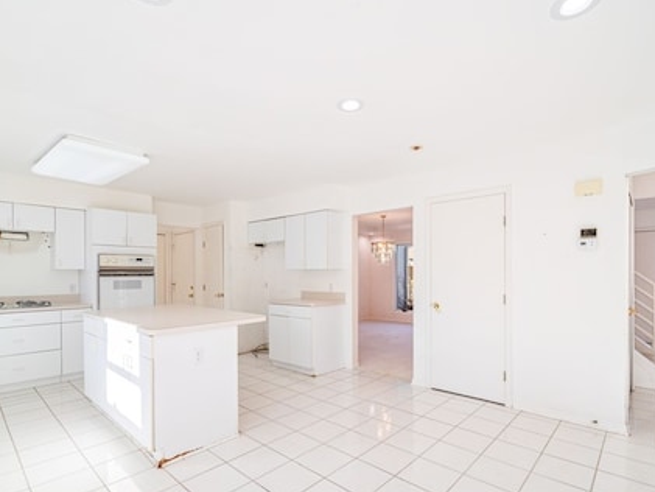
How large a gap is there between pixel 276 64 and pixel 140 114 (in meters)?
1.24

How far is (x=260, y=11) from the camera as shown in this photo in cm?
171

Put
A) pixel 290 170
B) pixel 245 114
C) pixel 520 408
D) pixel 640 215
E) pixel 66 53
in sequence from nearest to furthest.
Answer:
pixel 66 53, pixel 245 114, pixel 520 408, pixel 290 170, pixel 640 215

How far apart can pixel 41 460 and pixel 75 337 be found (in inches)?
83.7

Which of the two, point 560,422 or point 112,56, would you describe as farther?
point 560,422

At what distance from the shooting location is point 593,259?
2.98 m

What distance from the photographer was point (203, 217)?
6.48m

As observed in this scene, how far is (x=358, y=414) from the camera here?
126 inches

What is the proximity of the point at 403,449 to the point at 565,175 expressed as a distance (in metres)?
2.68

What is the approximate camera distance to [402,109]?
267 centimetres

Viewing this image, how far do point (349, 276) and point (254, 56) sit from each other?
325cm

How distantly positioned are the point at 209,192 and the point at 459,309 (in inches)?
146

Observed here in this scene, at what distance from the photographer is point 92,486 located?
2.15 meters

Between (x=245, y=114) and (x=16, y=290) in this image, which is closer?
(x=245, y=114)

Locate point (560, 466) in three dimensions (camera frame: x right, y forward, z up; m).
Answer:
(1.57, 2.29, -1.49)

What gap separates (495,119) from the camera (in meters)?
2.79

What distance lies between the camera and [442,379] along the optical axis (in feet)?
12.7

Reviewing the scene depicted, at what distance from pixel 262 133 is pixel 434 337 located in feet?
8.98

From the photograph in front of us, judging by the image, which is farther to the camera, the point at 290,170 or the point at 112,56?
the point at 290,170

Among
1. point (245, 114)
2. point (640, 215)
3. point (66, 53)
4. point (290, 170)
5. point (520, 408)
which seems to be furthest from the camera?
point (640, 215)

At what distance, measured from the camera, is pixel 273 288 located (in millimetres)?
6032

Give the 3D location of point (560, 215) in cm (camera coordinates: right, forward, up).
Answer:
(206, 320, 25)

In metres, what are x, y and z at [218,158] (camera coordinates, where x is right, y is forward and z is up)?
(-1.08, 3.78, 0.85)
